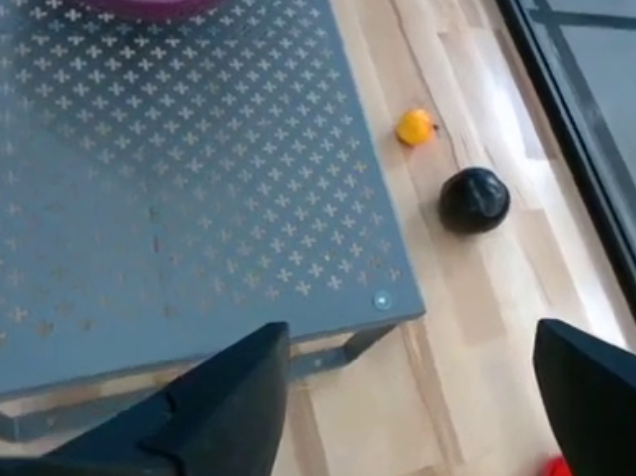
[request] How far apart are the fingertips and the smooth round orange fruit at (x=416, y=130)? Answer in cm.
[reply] 39.1 centimeters.
